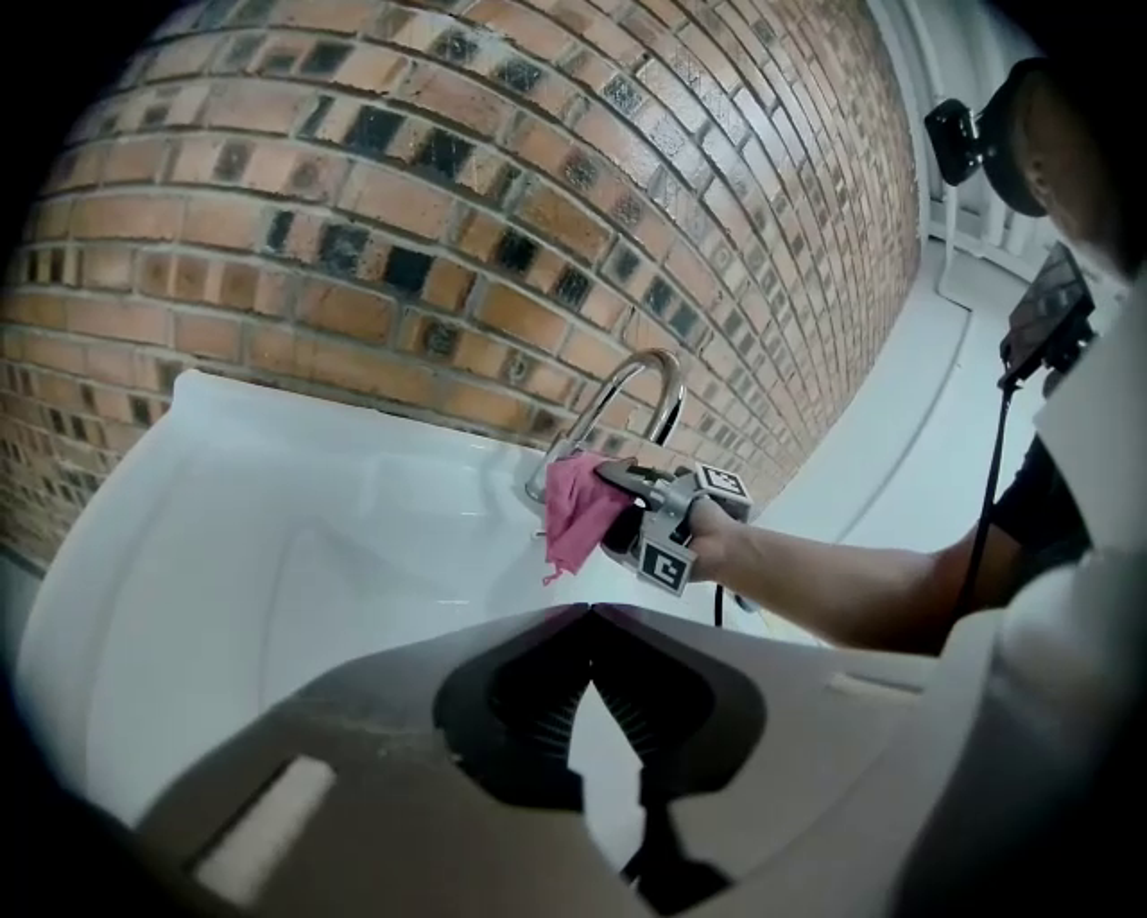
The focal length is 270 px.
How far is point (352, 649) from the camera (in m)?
0.194
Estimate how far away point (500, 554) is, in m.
0.338
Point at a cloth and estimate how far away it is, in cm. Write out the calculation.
Pixel: (583, 504)
Edges: (587, 559), (589, 453)
Size in the image = sqrt((589 - 587)^2 + (559 - 453)^2) = 106 px
Real size: about 14.1 cm
Distance = focal length * real size / size in the image = 270 * 14.1 / 106 = 35.9 cm
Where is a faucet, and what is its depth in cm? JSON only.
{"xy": [658, 429], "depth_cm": 22.1}
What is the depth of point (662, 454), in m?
0.579
